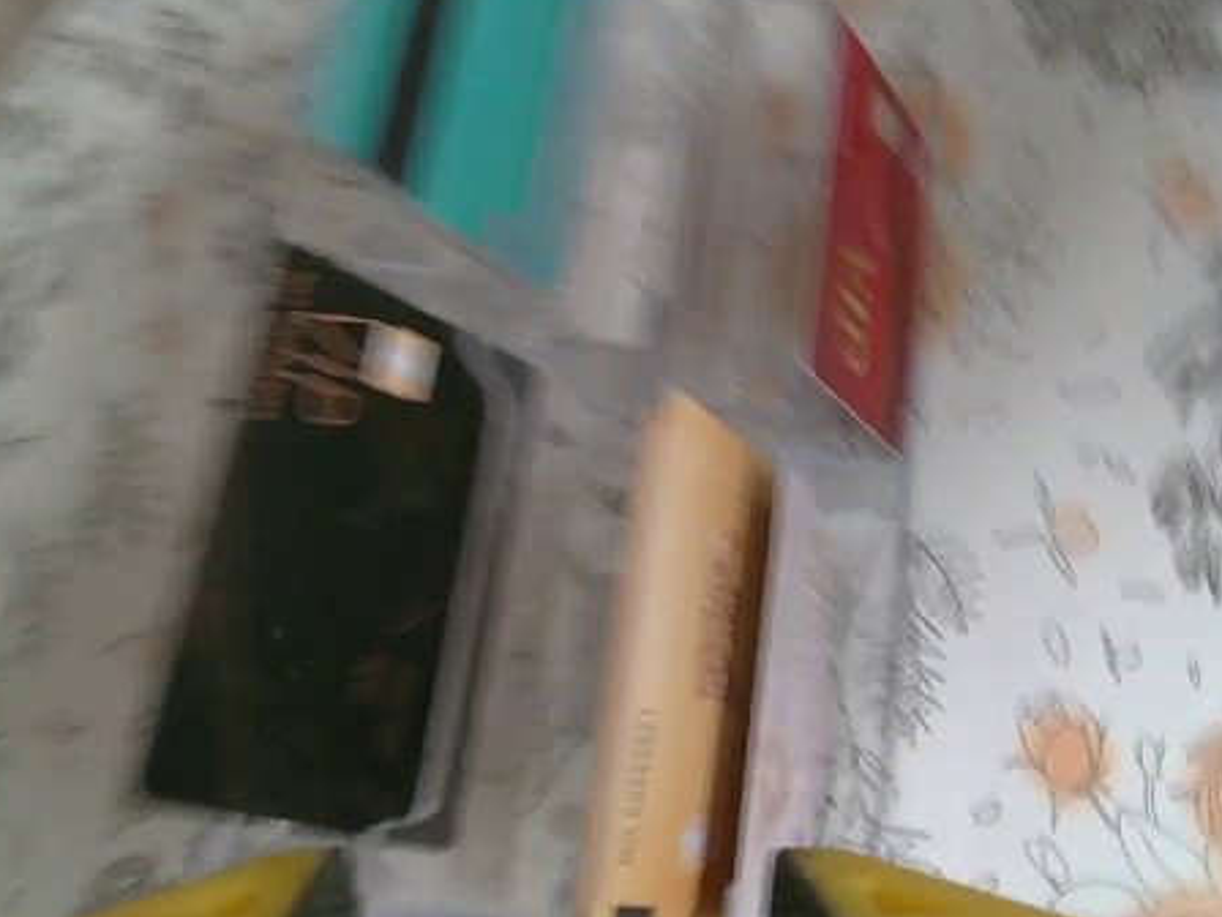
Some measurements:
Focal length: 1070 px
Along its longest axis, how long is the dark brown-black card seen at 328,577?
Answer: It's 8 centimetres long.
In terms of distance to the camera, which is greater: the orange-yellow card seen at 669,672 or the red card seen at 868,236?
Answer: The red card sits farther back.
I need the width of the dark brown-black card seen at 328,577.
Answer: The dark brown-black card seen at 328,577: about 4 centimetres.
I'm trying to tell which is farther from the camera, the teal card seen at 478,45 or the dark brown-black card seen at 328,577.
Answer: I think the teal card.
